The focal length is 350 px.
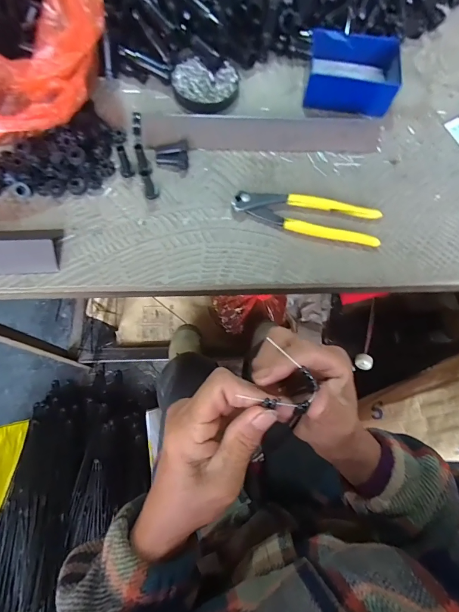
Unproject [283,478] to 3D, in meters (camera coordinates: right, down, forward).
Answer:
(0.080, 0.255, 0.513)

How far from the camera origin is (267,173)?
1.363 feet

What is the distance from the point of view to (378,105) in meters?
0.436

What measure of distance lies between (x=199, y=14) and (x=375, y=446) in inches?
20.56

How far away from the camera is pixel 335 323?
1.235 metres

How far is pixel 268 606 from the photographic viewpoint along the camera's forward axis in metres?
0.241

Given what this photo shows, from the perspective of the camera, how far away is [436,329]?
1157mm

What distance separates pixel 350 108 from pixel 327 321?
0.867 meters

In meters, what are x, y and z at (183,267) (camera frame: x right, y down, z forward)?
(-0.049, -0.041, 0.370)

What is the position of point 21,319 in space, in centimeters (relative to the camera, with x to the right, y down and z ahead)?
(-69.2, 4.5, 115.1)

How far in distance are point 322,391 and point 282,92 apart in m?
0.423

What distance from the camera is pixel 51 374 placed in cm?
113.4

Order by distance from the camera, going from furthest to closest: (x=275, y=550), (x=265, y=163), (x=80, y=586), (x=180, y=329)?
(x=180, y=329) → (x=265, y=163) → (x=275, y=550) → (x=80, y=586)

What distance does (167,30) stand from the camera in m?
0.427

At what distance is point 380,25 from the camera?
476mm

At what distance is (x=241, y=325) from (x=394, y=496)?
2.497ft

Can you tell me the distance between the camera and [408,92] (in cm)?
47.2

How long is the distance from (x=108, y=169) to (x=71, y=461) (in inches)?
33.73

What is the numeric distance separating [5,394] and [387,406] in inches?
44.45

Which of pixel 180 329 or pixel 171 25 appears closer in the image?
pixel 171 25

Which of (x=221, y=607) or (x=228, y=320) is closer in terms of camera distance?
(x=221, y=607)

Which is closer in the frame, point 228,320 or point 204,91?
point 204,91

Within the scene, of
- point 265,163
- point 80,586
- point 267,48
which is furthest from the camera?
point 267,48
